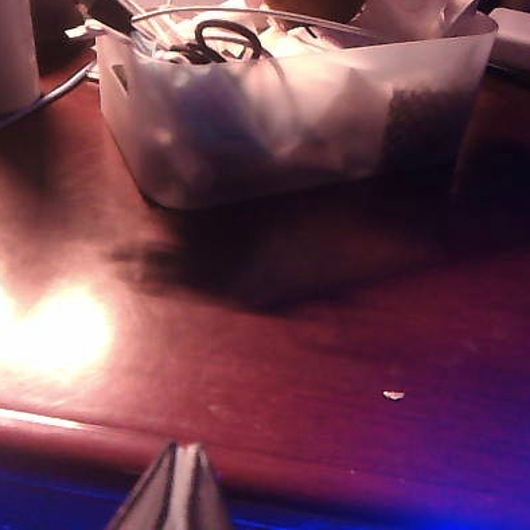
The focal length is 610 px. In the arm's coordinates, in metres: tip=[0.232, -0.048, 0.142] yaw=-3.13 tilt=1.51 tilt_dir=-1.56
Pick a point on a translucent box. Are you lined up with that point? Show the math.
Translucent box: pixel (210, 133)
Spot straight below the gripper: below the image
Offset right in the image ≈ -0.008 m
Offset up in the image ≈ 0.223 m
Image right, in the arm's axes = (cos(yaw), sin(yaw)) = (cos(-3.13), sin(-3.13)) = (-1.000, -0.012)
Image up, in the arm's axes = (-sin(yaw), cos(yaw)) = (0.012, -1.000)
Move = offset right × image right + offset up × image up = -0.008 × (-1.000, -0.012) + 0.223 × (0.012, -1.000) = (0.011, -0.223) m
New position = tip + move = (0.232, -0.048) + (0.011, -0.223) = (0.243, -0.271) m
Distance to move = √(0.011² + (-0.223)²) = 0.223 m
Lined up (within 0.02 m)? 0.223 ≥ 0.02, so no
